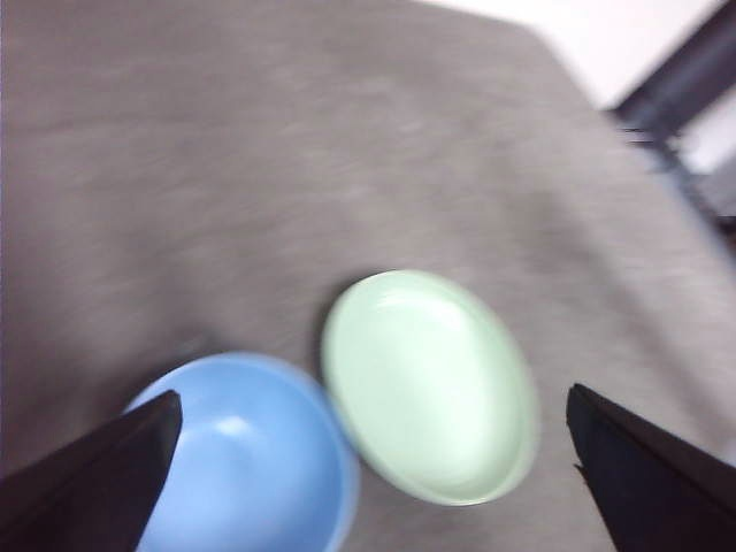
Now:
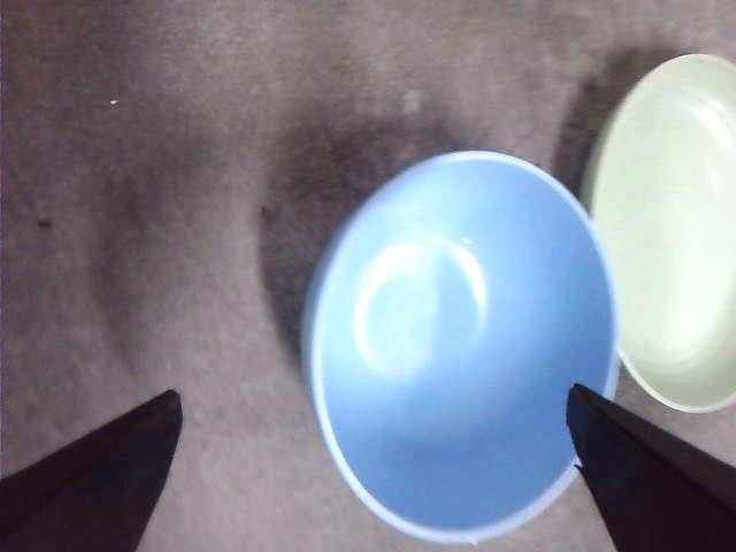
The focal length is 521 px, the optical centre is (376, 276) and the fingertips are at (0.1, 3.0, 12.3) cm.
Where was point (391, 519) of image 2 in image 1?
out of view
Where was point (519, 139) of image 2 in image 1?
[274, 351]
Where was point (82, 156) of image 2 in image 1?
out of view
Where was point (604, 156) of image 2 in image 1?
[332, 353]
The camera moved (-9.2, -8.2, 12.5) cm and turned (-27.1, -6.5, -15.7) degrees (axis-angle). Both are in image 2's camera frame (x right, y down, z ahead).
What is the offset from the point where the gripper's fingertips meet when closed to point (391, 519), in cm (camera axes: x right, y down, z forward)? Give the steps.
Same point in image 1: out of view, so can't triangulate
Depth: about 16.7 cm
Right of the camera = (x - centre x) * depth / focal length = (391 - 376) * 16.7 / 521 = 0.5 cm
Down from the camera = (y - centre y) * depth / focal length = (519 - 276) * 16.7 / 521 = 7.8 cm
Offset = (right, down, depth) - fingertips = (0.5, 7.8, 16.7) - (0.1, 3.0, 12.3) = (0.4, 4.8, 4.4) cm
Between the fingers? no
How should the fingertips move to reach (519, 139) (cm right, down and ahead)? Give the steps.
Same point in image 1: (274, 351)
Lens distortion: small
Without the rotation = (274, 351) rotated by (27.1, 6.5, 15.7) degrees = (349, 77)
Parallax in x = 349 - 519 = -170 px
Pixels from centre = 349 - 376 = -27 px
Depth = (focal length * move right - pixels from centre * move ahead) / parallax = (521 * (-9.2) - (-27) * 12.5) / (-170) = (-4793.2 - (-337.5)) / (-170) = -4455.7 / (-170) = 26.2 cm
Right of the camera = (x - centre x) * depth / focal length = (519 - 376) * 26.2 / 521 = 7.2 cm
Down from the camera = (y - centre y) * depth / focal length = (139 - 276) * 26.2 / 521 = -6.9 cm
Offset = (right, down, depth) - fingertips = (7.2, -6.9, 26.2) - (0.1, 3.0, 12.3) = (7.1, -9.9, 13.9) cm
Between the fingers? no
